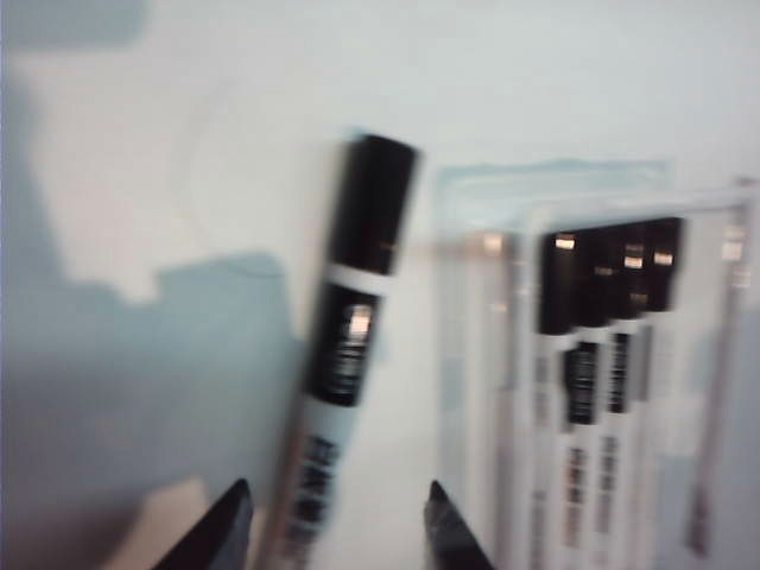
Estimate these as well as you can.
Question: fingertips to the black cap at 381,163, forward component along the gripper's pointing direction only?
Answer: 5.4 centimetres or so.

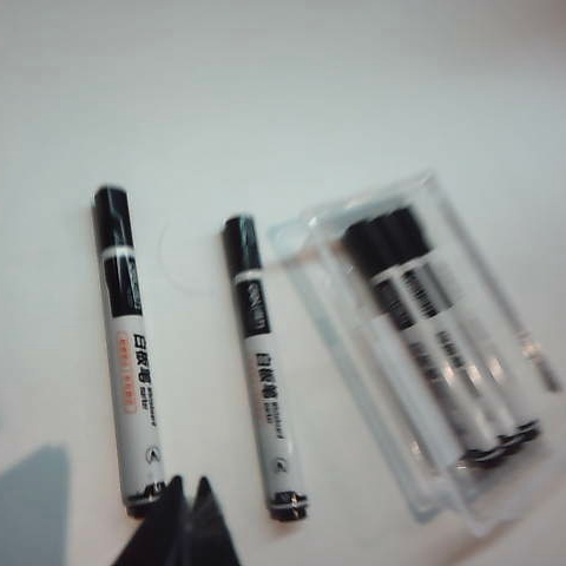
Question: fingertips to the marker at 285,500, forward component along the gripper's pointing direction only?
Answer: 8.8 centimetres or so.

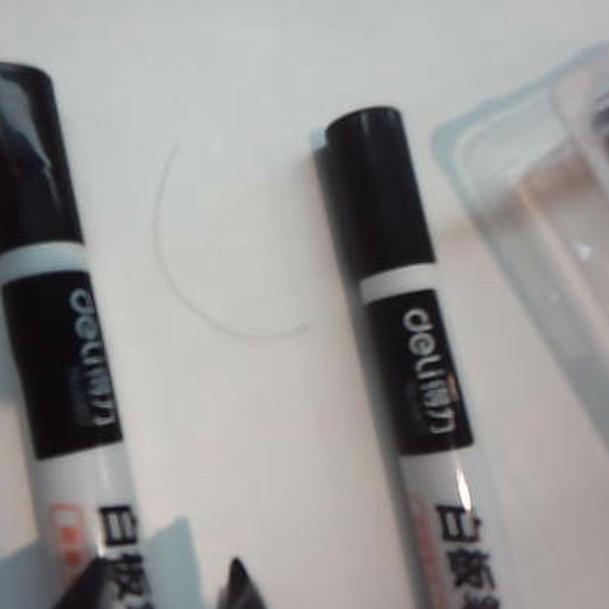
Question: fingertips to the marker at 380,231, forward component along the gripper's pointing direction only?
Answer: 5.6 centimetres or so.

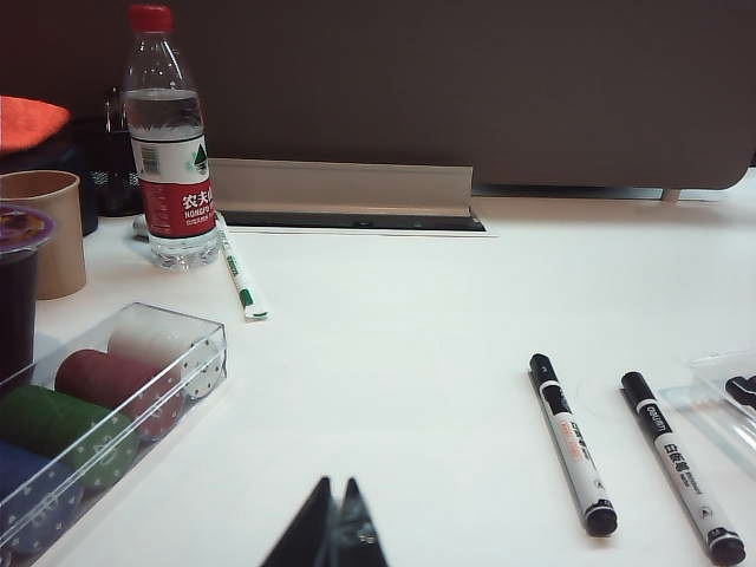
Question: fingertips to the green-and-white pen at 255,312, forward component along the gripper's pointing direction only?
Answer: 31.9 centimetres or so.

